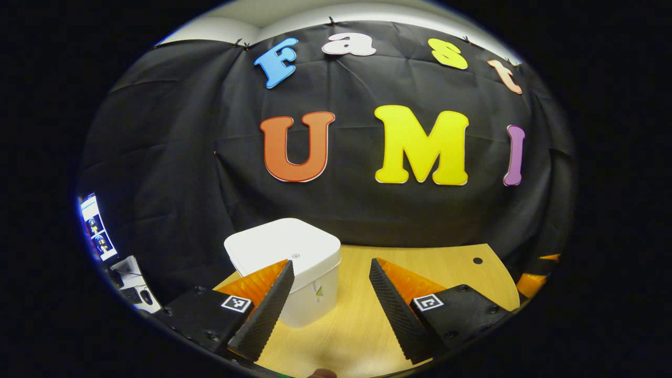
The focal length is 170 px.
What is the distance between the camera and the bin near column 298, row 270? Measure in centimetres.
about 21.9 centimetres
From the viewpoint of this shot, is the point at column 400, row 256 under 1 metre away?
yep
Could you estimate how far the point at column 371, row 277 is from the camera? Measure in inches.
about 5.2 inches
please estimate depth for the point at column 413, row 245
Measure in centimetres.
about 58.1 centimetres
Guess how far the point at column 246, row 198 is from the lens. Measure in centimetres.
about 69.5 centimetres
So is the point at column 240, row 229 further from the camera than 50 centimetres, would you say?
yep
